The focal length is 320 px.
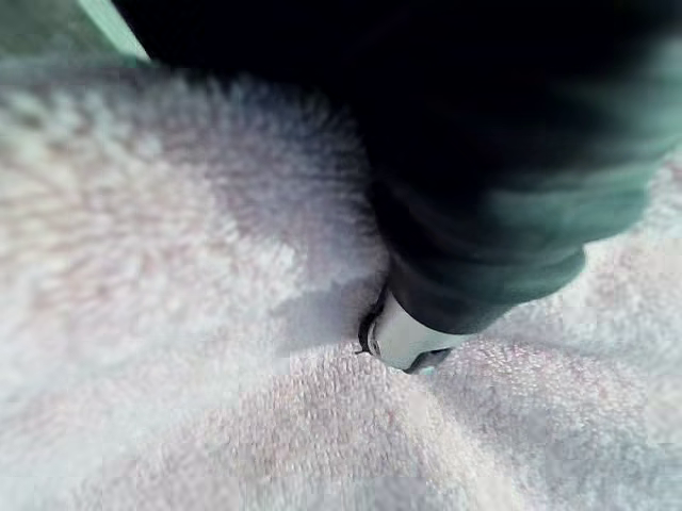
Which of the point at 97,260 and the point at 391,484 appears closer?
the point at 97,260

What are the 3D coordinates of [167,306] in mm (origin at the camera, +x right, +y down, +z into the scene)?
(-37, 8, 66)

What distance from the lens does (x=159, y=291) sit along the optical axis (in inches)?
2.51

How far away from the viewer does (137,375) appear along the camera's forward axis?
9.1 cm

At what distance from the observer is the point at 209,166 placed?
0.060 metres

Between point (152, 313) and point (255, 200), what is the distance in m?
0.031

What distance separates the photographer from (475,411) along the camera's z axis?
108 mm

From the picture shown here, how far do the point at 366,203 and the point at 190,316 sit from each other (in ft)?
0.153

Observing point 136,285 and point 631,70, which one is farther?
point 136,285

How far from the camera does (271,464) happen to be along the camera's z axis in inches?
4.20

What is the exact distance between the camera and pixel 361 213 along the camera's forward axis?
0.250ft

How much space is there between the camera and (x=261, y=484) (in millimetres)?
105

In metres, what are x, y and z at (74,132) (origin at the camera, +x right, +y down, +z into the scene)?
(-0.043, -0.021, 0.050)

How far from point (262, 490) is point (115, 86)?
11.5cm

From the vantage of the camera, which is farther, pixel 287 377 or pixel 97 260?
pixel 287 377

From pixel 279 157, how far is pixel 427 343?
0.053 metres

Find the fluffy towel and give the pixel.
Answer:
(192, 404)

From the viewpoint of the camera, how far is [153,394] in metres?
0.096
